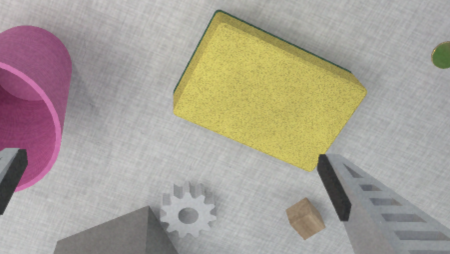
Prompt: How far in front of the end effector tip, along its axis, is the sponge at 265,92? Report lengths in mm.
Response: Close to 163 mm.

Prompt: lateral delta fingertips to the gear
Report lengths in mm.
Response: Close to 12 mm to the right.

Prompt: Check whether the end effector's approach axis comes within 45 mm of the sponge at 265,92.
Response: No

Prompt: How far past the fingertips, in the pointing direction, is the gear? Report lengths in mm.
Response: Looks like 189 mm.

